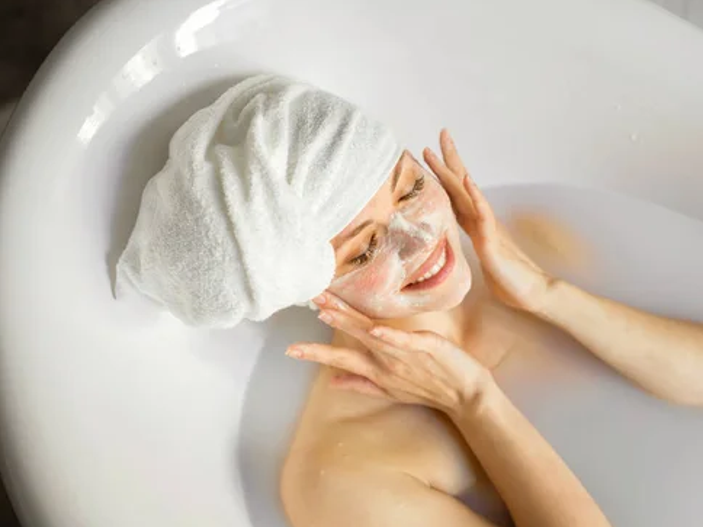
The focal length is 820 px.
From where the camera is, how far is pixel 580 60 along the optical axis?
1.12m

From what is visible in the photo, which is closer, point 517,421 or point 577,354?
point 517,421

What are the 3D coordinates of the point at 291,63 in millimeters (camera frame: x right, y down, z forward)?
(-76, -254, 1040)

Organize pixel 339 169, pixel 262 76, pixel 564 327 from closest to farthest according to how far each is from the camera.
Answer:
pixel 339 169 → pixel 262 76 → pixel 564 327

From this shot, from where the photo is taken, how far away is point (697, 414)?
118 cm

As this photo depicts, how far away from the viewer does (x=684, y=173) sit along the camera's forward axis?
119 centimetres

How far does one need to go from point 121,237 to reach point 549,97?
0.65 meters

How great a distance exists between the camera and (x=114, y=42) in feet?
2.94

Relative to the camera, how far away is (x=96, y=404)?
85 centimetres

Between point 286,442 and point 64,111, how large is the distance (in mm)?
512

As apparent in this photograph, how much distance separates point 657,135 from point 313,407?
2.04 ft

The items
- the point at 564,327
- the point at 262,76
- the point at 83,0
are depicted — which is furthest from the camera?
the point at 83,0

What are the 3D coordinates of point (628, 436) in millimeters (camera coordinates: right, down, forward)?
(408, 255, 1200)

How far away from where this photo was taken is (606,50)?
1.10 metres

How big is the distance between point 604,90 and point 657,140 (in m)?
0.11

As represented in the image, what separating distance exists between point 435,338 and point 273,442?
0.93 feet

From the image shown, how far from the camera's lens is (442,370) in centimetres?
99

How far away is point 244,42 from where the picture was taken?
0.99m

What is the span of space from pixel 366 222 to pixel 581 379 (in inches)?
21.1

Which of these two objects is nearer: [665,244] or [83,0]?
[665,244]

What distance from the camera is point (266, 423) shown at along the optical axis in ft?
3.66

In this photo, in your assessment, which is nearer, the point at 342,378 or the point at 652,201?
the point at 342,378

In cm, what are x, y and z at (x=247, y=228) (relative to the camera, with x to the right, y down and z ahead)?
(-9, -3, 74)
